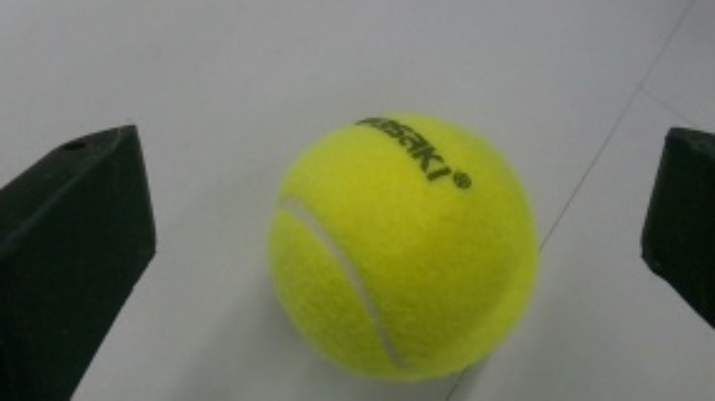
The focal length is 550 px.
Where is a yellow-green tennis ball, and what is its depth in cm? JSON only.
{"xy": [402, 241], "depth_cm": 10.7}
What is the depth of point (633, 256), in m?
0.184
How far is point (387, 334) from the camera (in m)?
0.112
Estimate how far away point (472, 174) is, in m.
0.114
